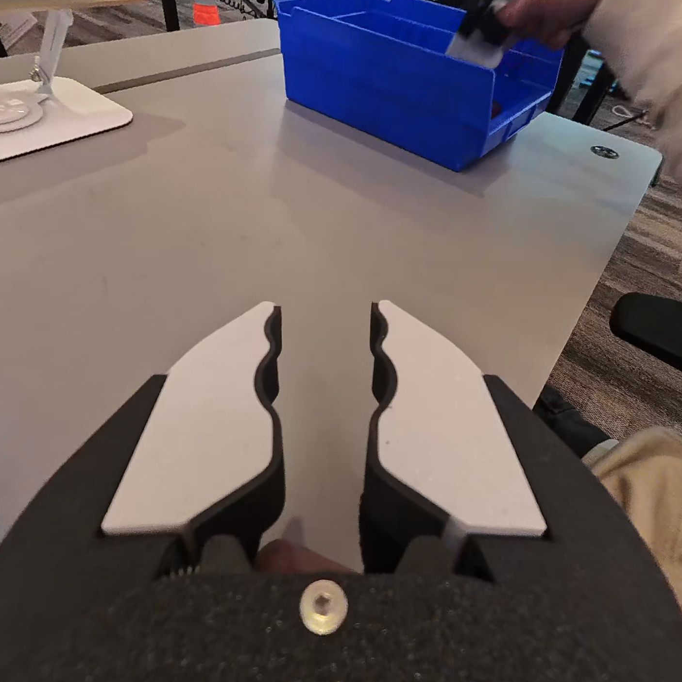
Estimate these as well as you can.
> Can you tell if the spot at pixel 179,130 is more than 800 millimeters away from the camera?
No.
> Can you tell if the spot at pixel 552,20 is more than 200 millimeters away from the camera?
Yes.
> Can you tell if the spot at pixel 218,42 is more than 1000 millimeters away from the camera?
No.
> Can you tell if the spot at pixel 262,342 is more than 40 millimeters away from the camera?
Yes.
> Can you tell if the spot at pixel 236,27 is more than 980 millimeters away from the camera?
No.
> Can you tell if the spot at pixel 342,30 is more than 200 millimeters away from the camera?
Yes.
